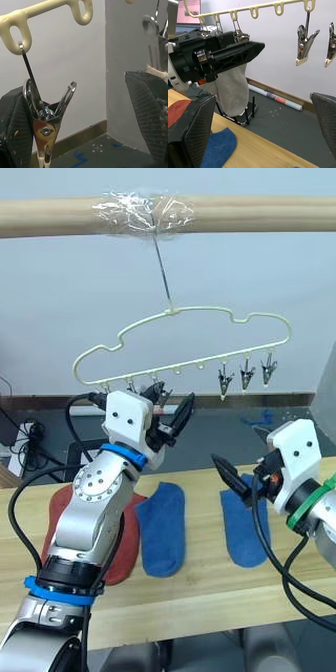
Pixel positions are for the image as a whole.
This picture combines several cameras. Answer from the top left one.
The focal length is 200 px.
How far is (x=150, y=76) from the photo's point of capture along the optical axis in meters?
0.091

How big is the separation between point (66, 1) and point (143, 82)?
6.4 cm

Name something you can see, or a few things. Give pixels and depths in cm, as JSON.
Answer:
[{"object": "clip", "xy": [45, 120], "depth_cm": 9.0}]

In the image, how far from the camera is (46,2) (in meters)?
0.108

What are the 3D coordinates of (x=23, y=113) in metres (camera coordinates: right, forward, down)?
(-0.025, 0.083, 0.012)

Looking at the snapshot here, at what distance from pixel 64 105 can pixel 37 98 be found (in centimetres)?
1.3

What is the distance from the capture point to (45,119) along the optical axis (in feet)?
0.295

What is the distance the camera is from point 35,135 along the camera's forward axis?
97mm

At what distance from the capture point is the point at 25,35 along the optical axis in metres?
0.105

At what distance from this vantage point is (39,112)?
8.9 centimetres

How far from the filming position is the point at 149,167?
5.9 cm

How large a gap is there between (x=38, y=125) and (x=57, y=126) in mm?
11

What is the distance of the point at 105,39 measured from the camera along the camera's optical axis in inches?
37.38

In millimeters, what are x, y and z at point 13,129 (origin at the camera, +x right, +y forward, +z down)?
(-25, 70, 16)
